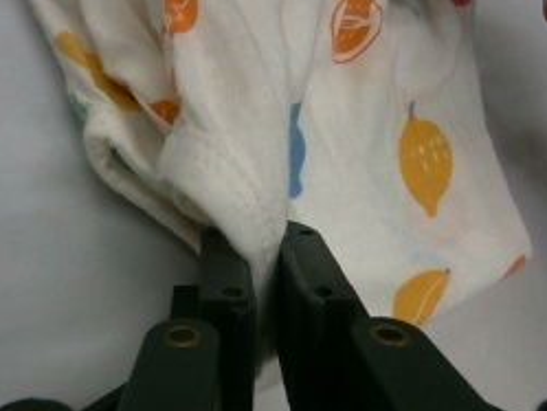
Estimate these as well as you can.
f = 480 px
[request] I need the actual distance from the surface at (253, 124) to the surface at (534, 293), not the on-screen one. Round it. Use a full sentence.
[reply] The actual distance between the surface at (253, 124) and the surface at (534, 293) is close to 17 cm.
[request] How much greater is the camera distance to the surface at (534, 293) than to the surface at (253, 124)? Round it. Use a full sentence.
[reply] Behind the surface at (253, 124), at a greater camera distance, sits the surface at (534, 293), by 12 cm.
[request] What is the distance between the camera and the surface at (56, 240)? Round it. Use a full sentence.
[reply] The distance from the camera to the surface at (56, 240) comes out to 10 cm.
[request] Which is the far one, the surface at (466, 205) or the surface at (214, 326)? Use a full sentence.
[reply] Of the pair the surface at (466, 205) and the surface at (214, 326), the one farther out is the surface at (466, 205).
